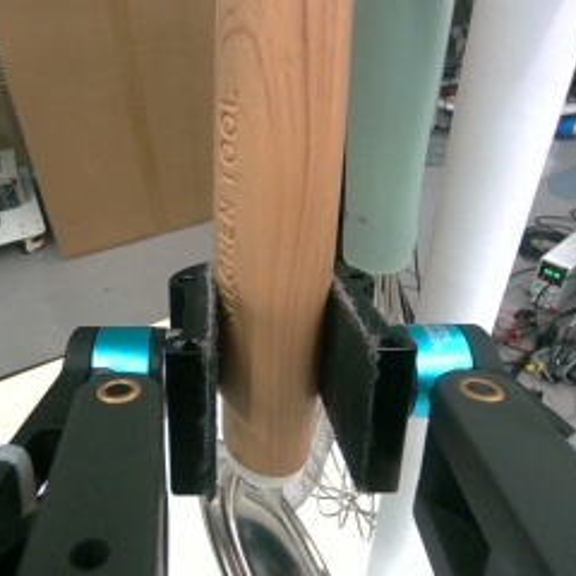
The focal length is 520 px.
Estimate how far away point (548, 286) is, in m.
1.406
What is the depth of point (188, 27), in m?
1.612
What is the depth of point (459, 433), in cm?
6.2
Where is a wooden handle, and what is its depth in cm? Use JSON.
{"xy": [282, 37], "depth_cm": 7.6}
